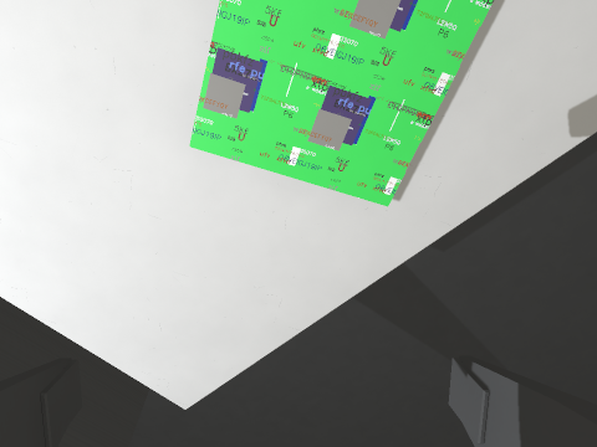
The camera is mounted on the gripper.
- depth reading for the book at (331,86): 25 cm
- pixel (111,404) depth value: 49 cm
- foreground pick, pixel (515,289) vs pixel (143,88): pixel (143,88)
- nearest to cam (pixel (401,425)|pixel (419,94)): pixel (419,94)
